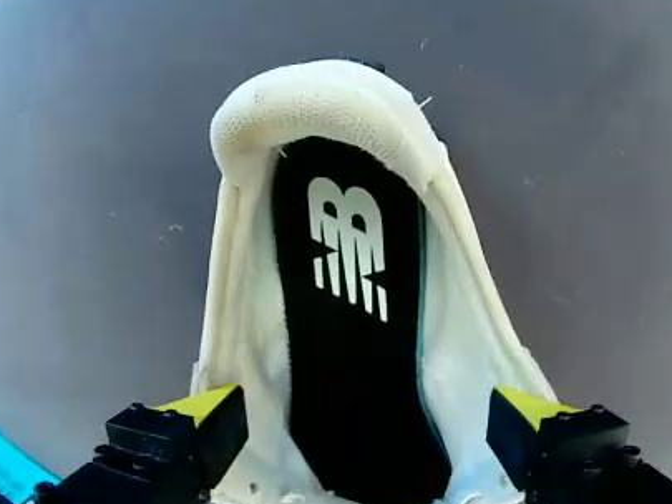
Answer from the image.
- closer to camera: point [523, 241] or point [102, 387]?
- point [523, 241]
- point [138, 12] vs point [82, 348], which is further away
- point [82, 348]
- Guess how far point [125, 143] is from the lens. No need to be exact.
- 193 millimetres
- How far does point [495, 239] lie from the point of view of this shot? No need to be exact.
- 171 millimetres
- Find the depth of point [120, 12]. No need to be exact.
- 184 millimetres
